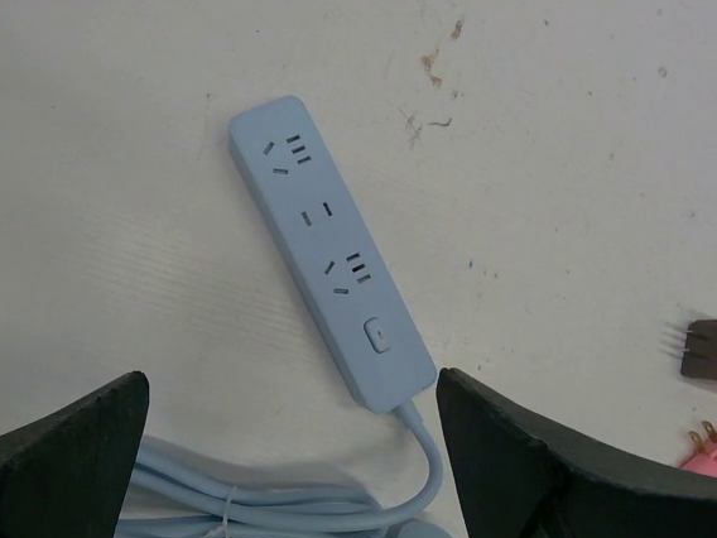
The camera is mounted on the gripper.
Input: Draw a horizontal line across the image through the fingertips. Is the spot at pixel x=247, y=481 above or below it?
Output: The spot at pixel x=247, y=481 appears below the fingertips in the image.
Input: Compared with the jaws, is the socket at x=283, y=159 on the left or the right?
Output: Left!
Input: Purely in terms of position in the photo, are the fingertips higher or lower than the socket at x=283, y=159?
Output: The fingertips are lower in the photo.
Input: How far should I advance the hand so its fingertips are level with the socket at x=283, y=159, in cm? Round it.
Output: 14 cm in the pointing direction.
